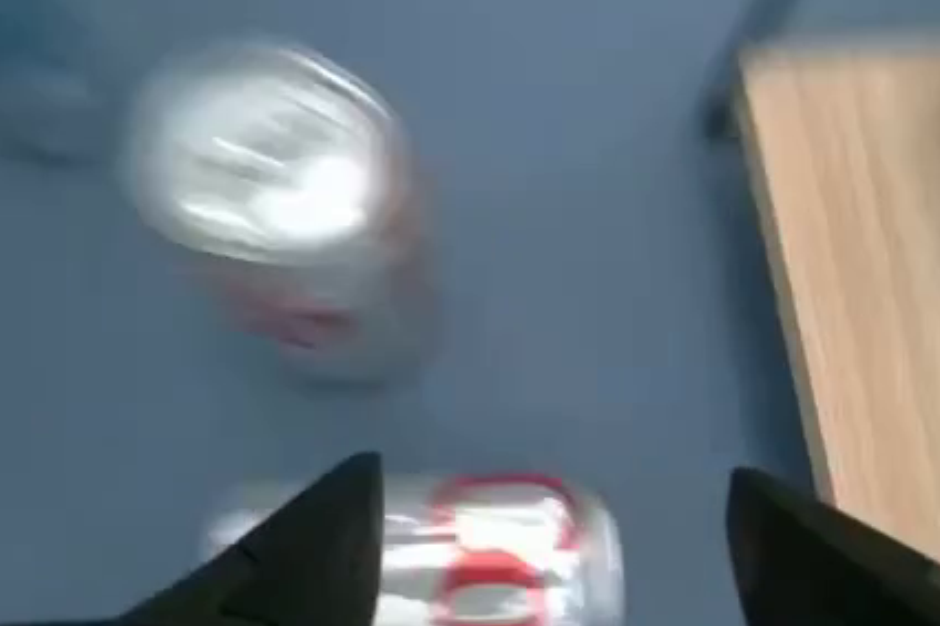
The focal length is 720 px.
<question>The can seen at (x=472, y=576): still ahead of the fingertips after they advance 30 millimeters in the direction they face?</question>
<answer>Yes</answer>
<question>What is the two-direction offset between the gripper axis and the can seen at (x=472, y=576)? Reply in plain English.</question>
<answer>Centering the claw on the can seen at (x=472, y=576) means moving it 19 millimeters left and 65 millimeters down.</answer>
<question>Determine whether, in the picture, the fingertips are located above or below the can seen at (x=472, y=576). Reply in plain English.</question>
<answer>The fingertips appear above the can seen at (x=472, y=576) in the picture.</answer>
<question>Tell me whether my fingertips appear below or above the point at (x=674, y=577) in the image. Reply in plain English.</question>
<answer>In the image, the fingertips are above the point at (x=674, y=577).</answer>
